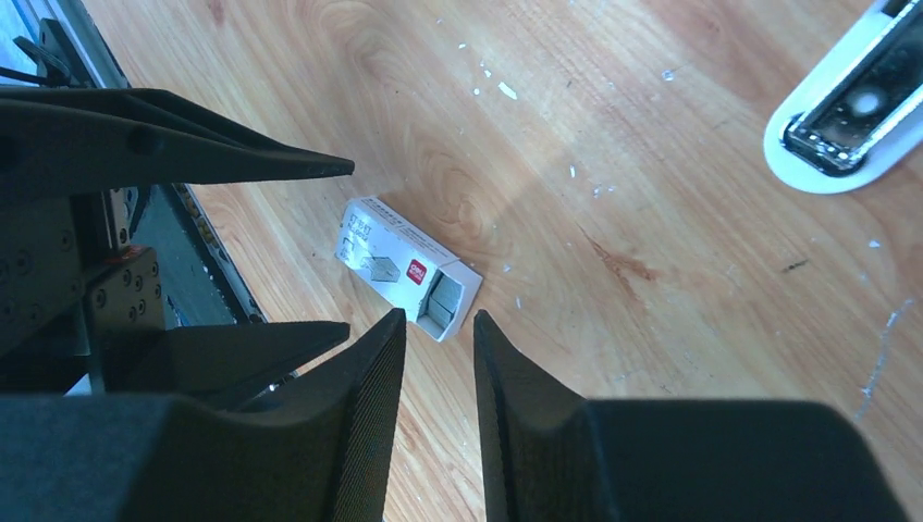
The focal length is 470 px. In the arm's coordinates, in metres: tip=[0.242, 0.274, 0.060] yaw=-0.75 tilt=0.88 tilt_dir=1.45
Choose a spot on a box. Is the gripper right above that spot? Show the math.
Box: at (415, 272)
Spot straight below the gripper: (507, 290)
Error right in the image ≈ -0.034 m
Error up in the image ≈ 0.006 m
Image right, in the arm's axes = (cos(yaw), sin(yaw)) = (cos(-0.75), sin(-0.75)) = (0.732, -0.682)
Image up, in the arm's axes = (-sin(yaw), cos(yaw)) = (0.682, 0.732)
Move = error right × image right + error up × image up = -0.034 × (0.732, -0.682) + 0.006 × (0.682, 0.732) = (-0.021, 0.028) m
Goal = tip + move = (0.242, 0.274) + (-0.021, 0.028) = (0.221, 0.302) m
Length of the move = √((-0.021)² + 0.028²) = 0.035 m
Lined up (within 0.02 m)? 0.035 ≥ 0.02, so no
